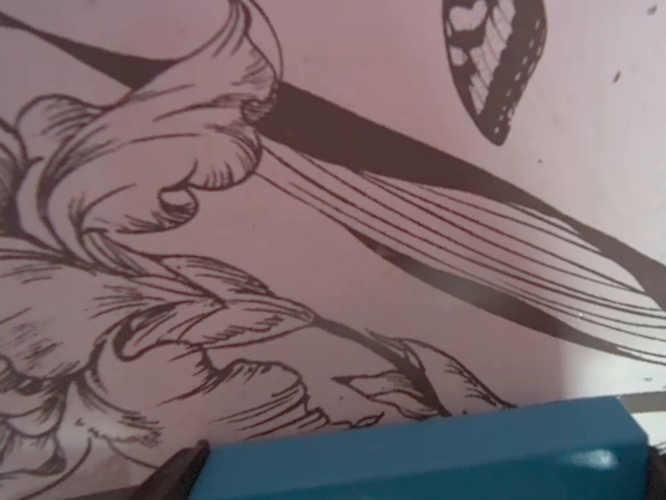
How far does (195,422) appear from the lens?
10.4cm

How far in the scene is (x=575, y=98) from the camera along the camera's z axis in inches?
3.62

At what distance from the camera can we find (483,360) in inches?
4.11

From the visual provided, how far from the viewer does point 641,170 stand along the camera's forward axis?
0.314 ft

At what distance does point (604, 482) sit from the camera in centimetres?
8.6

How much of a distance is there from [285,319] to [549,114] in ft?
0.234

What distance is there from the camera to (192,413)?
10.4cm

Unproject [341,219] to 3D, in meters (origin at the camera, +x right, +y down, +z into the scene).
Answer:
(0.003, -0.006, 0.096)

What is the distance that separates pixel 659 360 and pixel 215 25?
12.8cm

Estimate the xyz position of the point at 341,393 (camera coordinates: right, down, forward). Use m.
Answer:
(0.003, 0.029, 0.104)

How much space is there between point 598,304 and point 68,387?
0.115m

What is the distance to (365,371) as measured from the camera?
0.104 metres

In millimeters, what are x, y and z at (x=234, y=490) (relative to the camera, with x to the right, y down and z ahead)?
(-17, 42, 94)

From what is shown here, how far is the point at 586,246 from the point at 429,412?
5.3 centimetres

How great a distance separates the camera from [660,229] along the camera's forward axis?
9.9 centimetres

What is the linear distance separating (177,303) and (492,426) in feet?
0.229

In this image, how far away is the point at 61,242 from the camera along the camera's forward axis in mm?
96

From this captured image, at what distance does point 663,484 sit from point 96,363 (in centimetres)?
11.4
